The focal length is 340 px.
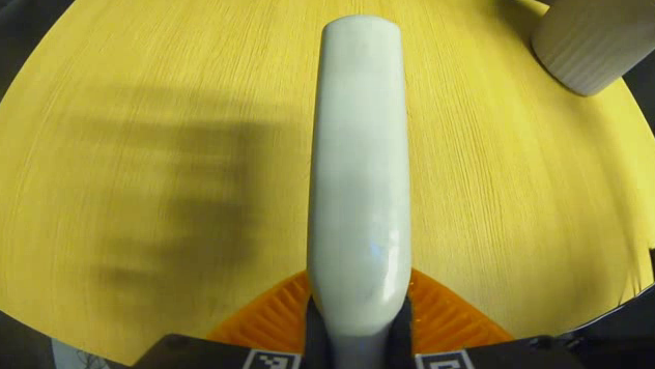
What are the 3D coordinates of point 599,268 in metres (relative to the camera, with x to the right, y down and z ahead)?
(0.335, 0.147, 0.307)

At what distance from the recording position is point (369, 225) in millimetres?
120

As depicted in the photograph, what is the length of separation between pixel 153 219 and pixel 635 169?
2.250 ft

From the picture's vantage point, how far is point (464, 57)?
0.400m

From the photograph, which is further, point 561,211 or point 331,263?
point 561,211

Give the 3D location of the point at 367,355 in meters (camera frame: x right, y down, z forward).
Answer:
(0.013, 0.076, 0.113)

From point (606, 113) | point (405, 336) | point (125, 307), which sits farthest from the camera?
point (606, 113)

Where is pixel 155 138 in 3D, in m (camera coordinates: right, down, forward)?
(-0.164, -0.042, 0.284)

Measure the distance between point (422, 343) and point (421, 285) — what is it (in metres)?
0.039

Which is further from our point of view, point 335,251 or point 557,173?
point 557,173

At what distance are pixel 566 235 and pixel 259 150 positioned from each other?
36.1 centimetres

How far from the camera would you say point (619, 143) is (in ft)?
1.324

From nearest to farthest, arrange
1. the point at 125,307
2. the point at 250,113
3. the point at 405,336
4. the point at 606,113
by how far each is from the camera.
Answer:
the point at 405,336 < the point at 125,307 < the point at 250,113 < the point at 606,113

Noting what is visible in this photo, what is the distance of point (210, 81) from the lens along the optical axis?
315mm

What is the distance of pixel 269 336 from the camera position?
4.18 inches

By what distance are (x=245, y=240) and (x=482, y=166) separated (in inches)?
10.12

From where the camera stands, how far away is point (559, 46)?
0.390 m

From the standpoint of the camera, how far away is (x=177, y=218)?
264mm

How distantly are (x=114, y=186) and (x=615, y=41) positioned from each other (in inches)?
25.80

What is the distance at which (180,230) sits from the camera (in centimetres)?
26.1

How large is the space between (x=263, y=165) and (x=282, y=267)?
0.340 feet

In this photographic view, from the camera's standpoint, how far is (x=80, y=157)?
0.259 m

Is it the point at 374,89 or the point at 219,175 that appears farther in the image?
the point at 219,175
